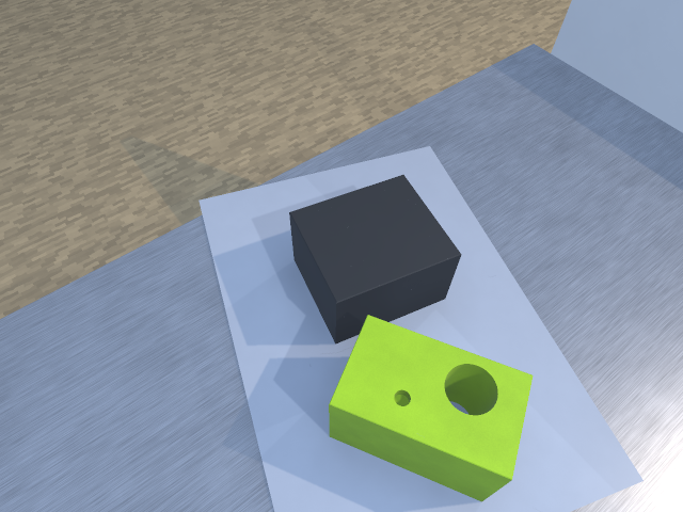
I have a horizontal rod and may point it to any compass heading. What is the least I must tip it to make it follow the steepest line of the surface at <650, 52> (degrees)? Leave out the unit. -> 90
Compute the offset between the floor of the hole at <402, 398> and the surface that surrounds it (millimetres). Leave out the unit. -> 8
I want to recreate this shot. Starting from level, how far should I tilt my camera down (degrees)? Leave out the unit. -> 55
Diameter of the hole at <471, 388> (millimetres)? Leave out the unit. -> 35
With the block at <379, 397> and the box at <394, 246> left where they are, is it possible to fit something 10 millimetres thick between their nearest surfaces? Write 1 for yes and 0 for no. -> 1
